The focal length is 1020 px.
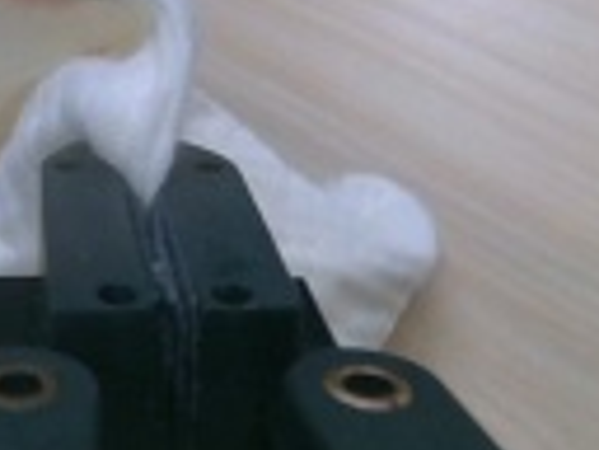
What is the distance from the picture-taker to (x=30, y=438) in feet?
0.210

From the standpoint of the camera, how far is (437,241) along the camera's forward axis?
29.7cm

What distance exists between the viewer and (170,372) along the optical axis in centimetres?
8.1

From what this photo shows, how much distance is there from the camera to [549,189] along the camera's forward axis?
1.031ft

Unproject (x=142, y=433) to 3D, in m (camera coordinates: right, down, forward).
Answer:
(-0.012, 0.016, 0.080)

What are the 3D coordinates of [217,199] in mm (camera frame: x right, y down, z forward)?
(-8, -2, 98)

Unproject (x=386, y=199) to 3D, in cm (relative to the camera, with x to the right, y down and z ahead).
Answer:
(2.2, -0.7, 29.8)

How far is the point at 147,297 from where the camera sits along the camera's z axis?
0.080m

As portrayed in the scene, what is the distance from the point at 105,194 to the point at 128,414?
25 millimetres

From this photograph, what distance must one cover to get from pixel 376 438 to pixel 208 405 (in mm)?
16

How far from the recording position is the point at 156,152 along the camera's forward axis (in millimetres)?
106

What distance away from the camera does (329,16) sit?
375 mm

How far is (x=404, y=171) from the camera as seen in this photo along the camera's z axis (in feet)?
1.058

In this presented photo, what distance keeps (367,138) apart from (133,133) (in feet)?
0.747

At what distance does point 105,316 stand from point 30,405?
1.2cm

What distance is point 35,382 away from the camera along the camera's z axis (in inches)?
2.79
